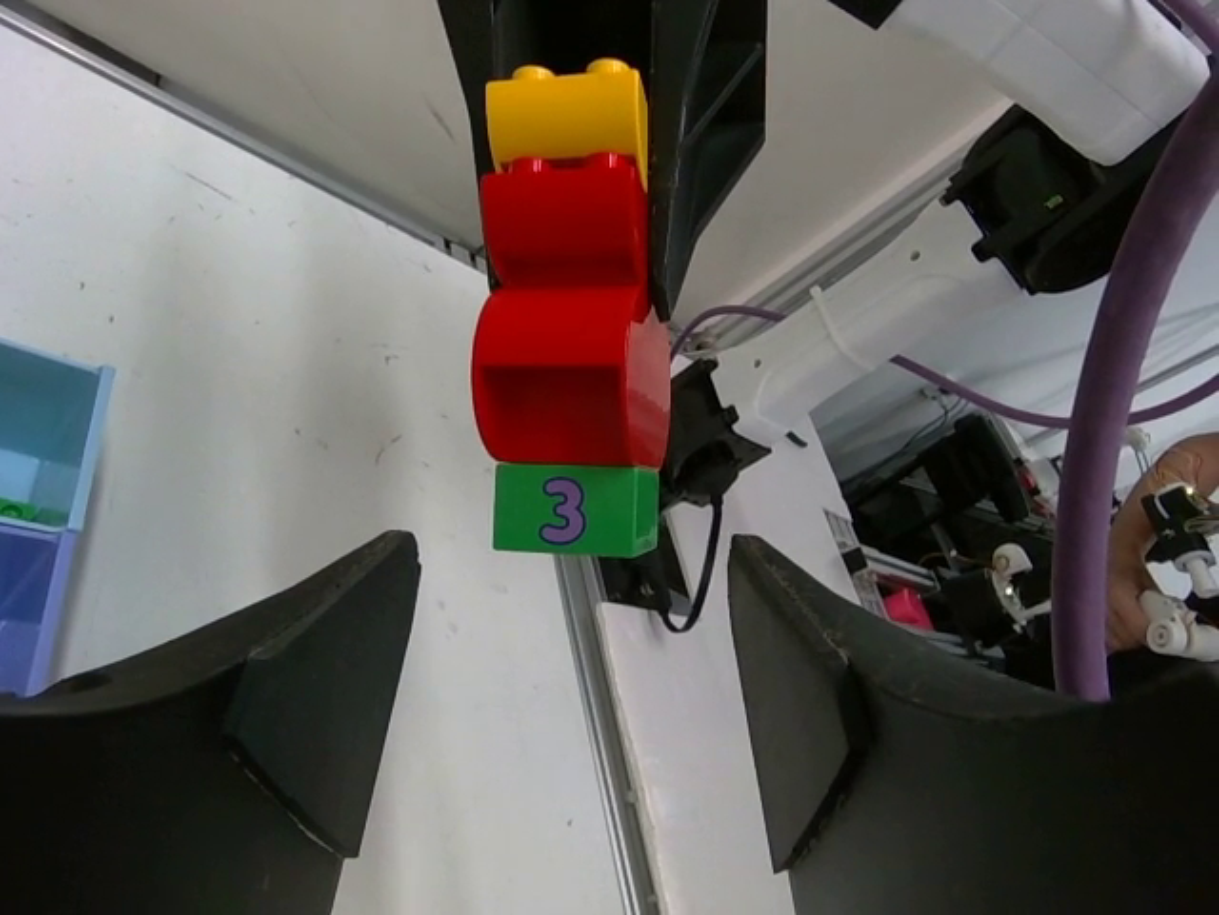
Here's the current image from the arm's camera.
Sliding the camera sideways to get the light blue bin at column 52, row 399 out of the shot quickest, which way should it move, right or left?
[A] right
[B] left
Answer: A
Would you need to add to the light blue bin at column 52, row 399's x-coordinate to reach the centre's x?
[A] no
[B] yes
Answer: B
